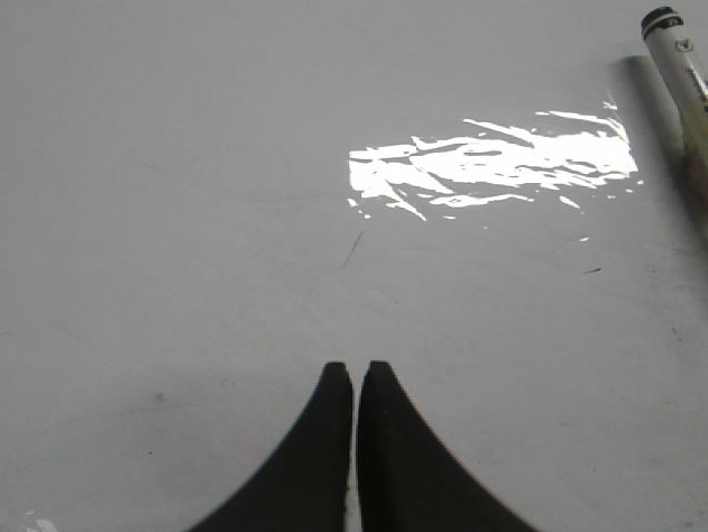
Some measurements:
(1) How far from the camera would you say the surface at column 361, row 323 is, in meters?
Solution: 0.203
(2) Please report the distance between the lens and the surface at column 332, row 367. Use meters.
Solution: 0.110
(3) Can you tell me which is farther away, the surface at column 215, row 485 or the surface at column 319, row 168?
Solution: surface at column 319, row 168
